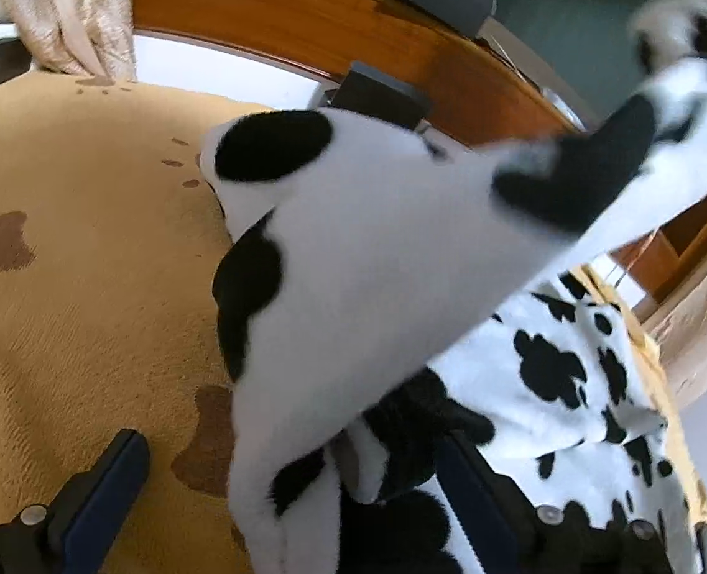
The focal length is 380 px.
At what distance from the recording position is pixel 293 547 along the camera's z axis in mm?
92

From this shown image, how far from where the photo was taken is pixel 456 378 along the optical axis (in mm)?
179

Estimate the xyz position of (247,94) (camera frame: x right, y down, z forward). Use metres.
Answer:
(-0.102, -0.204, 0.356)

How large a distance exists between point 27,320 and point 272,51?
1.099ft

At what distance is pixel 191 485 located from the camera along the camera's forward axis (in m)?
0.101

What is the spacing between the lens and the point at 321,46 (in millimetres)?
329

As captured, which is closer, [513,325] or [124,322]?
[124,322]

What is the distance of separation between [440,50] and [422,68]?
0.030 metres

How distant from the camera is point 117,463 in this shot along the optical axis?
7.7 cm

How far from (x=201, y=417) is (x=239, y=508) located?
0.131 feet

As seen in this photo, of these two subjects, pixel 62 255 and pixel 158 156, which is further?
pixel 158 156

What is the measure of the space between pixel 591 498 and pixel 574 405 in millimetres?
64

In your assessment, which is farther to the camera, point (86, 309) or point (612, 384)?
point (612, 384)

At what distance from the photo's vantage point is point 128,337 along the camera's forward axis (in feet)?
0.411

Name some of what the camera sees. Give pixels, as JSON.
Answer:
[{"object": "cow-print garment", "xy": [362, 279]}]

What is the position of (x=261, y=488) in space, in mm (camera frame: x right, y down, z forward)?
(-23, 54, 91)

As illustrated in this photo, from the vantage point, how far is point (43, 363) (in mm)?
99

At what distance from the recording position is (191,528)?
0.301 ft
